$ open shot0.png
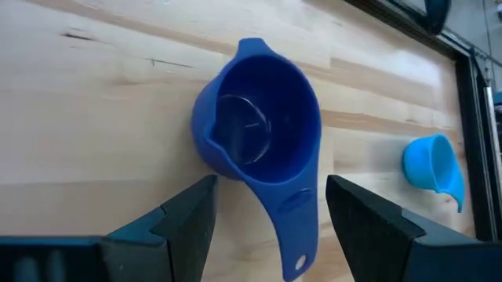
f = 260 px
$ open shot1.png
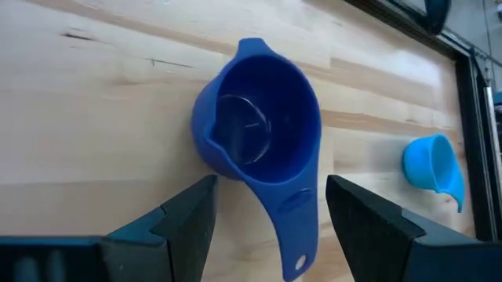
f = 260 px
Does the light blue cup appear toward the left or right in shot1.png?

Right

